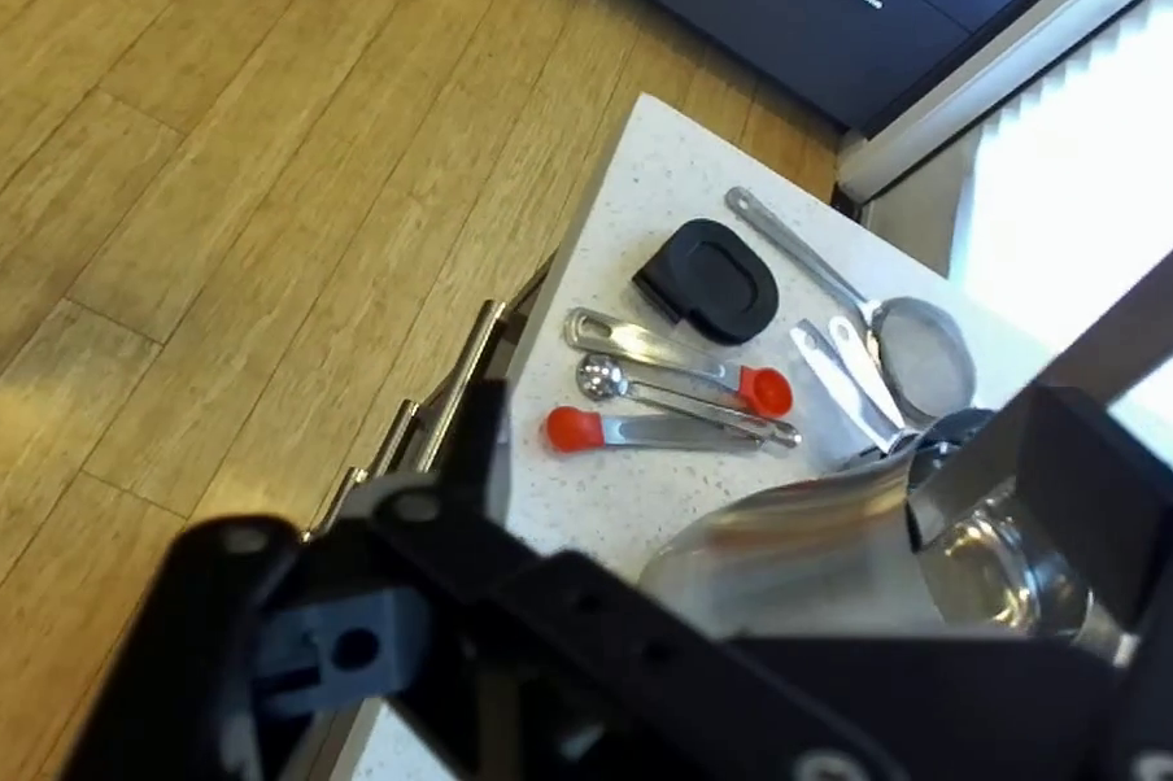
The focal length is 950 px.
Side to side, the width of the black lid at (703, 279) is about 2.4 inches.
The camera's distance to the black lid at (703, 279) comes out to 17.7 inches.
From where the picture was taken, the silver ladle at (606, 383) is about 16.2 inches away.
